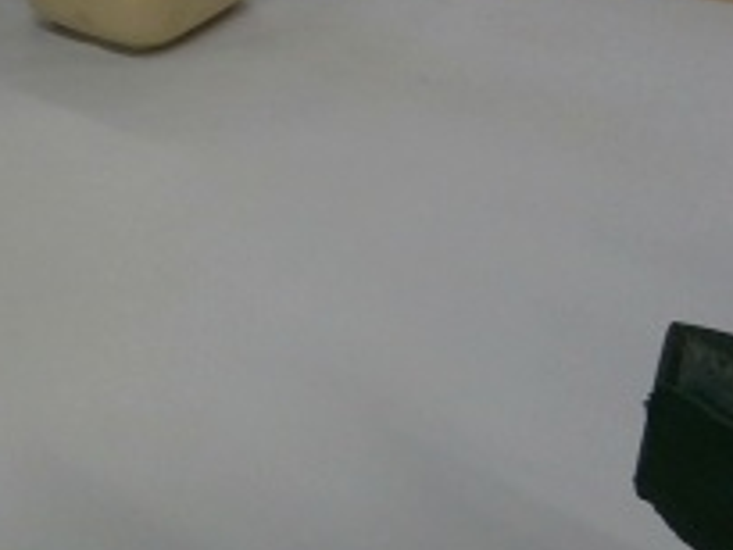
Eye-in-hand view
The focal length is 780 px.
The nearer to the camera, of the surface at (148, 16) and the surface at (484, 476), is the surface at (484, 476).
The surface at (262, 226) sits 23.8 centimetres from the camera.
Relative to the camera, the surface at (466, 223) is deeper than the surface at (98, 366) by 5.7 centimetres.
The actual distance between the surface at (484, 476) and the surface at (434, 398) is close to 2.4 centimetres.
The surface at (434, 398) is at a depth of 19.3 centimetres.
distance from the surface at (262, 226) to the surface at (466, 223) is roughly 6.2 centimetres
